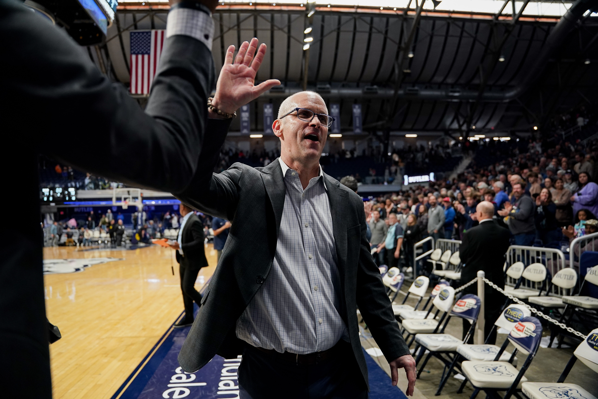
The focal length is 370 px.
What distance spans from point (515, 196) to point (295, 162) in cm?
693

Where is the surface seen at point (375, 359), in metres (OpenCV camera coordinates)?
(0.91, 1.92, 4.48)

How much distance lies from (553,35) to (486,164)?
702 centimetres

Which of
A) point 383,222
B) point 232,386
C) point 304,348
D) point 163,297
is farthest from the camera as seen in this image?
point 383,222

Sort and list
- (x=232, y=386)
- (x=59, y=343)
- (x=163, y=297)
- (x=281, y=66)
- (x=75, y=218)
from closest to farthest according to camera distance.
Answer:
(x=232, y=386) < (x=59, y=343) < (x=163, y=297) < (x=281, y=66) < (x=75, y=218)

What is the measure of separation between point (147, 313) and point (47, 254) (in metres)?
13.5

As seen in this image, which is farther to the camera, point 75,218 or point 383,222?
point 75,218

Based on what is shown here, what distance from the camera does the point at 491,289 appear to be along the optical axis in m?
4.54

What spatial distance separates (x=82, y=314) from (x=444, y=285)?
5.91 meters

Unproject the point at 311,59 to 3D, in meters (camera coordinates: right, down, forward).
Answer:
(0.74, -8.51, 22.64)

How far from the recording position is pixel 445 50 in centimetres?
2302

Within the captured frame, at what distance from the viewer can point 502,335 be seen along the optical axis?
533 centimetres

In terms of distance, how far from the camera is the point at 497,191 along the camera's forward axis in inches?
335

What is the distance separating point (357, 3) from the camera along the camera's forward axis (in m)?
17.6

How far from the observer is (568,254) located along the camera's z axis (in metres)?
6.17

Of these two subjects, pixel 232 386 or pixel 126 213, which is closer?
pixel 232 386

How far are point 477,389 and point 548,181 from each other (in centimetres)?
688

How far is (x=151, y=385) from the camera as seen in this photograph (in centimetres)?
370

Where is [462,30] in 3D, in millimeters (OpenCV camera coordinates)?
(8889, -9159, 20234)

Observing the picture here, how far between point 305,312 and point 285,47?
21.8 metres

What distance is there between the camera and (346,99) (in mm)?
25359

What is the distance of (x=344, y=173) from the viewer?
26344 millimetres
